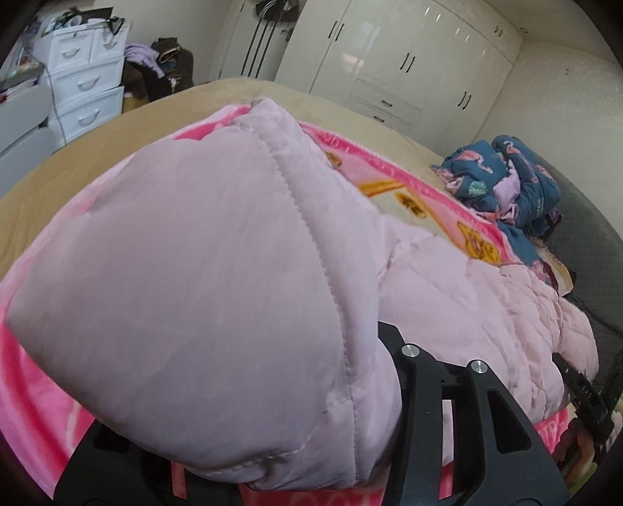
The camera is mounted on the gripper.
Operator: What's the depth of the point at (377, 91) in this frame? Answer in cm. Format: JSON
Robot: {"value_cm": 206.2}
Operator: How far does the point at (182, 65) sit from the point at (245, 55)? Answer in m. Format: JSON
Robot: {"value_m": 1.400}
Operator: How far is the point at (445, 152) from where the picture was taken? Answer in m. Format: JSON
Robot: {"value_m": 2.434}
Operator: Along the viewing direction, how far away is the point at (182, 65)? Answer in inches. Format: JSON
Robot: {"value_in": 50.7}
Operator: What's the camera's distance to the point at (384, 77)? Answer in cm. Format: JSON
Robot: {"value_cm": 194.4}
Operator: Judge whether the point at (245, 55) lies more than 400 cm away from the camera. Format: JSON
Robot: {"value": false}
